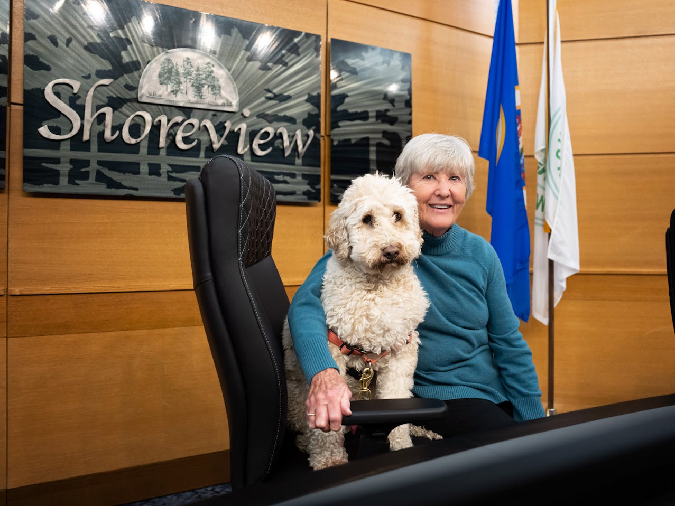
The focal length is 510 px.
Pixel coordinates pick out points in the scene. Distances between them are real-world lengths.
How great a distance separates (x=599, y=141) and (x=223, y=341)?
10.3 ft

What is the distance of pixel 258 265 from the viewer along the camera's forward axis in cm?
125

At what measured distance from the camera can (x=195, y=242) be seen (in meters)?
1.03

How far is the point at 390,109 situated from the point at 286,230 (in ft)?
3.09

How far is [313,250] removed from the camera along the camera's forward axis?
2821mm

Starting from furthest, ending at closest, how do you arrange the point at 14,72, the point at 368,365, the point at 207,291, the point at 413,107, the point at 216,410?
the point at 413,107 > the point at 216,410 > the point at 14,72 > the point at 368,365 > the point at 207,291

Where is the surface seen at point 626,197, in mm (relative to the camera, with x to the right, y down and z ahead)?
(1861, -359, 3277)

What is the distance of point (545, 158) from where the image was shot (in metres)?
3.09

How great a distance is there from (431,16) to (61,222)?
2.40 m

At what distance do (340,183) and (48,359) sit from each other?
5.50ft

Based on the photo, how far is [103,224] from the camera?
7.67 ft

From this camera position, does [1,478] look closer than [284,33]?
Yes

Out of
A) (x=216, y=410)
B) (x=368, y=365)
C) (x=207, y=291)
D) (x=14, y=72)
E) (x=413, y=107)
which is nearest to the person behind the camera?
(x=207, y=291)

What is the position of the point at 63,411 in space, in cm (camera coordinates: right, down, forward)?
(-123, 71, 226)

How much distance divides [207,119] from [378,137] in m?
0.97

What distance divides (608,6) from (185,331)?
328cm

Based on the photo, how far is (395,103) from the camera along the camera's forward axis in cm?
296

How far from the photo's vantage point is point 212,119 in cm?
250

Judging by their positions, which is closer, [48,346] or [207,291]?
[207,291]

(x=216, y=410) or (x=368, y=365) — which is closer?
(x=368, y=365)

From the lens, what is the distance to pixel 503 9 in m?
3.01

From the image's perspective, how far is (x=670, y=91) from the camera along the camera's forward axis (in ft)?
10.6

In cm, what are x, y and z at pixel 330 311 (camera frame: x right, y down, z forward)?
(-2, 14, 120)
